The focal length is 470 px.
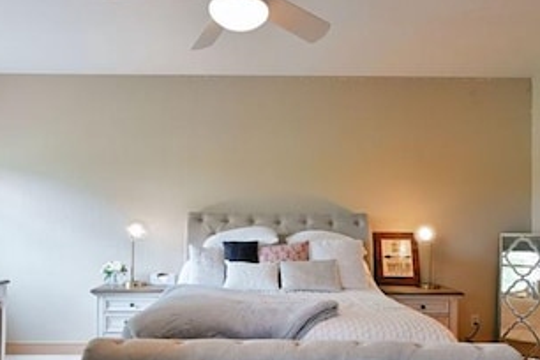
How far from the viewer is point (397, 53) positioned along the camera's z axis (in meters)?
4.06

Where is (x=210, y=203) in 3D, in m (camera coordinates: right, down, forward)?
(-0.57, 0.25, 4.51)

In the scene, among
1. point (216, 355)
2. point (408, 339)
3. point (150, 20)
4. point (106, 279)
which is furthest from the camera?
point (106, 279)

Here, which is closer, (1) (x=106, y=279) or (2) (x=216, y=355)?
(2) (x=216, y=355)

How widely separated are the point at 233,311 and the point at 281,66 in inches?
111

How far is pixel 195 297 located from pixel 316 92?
2.84m

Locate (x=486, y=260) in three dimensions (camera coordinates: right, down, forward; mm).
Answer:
(2090, 799, 4555)

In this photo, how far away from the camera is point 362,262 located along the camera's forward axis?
3939mm

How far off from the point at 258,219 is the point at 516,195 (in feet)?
8.24

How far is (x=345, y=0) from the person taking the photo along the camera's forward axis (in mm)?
3089

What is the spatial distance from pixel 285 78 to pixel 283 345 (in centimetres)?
328

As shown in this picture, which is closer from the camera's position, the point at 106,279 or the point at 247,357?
the point at 247,357

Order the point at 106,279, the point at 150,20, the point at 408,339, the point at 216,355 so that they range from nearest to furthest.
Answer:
the point at 216,355 < the point at 408,339 < the point at 150,20 < the point at 106,279

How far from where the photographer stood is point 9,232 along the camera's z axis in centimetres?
441

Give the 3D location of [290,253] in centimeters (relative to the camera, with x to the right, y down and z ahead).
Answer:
(16, 63, 388)

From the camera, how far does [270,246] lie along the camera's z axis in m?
4.01

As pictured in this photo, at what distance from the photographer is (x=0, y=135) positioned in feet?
14.8

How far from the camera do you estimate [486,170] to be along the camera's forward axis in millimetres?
4635

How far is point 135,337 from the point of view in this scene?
199cm

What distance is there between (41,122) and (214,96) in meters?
1.68

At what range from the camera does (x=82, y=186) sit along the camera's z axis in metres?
4.49

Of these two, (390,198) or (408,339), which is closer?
(408,339)

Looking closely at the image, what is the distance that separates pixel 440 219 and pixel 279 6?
2.97 meters
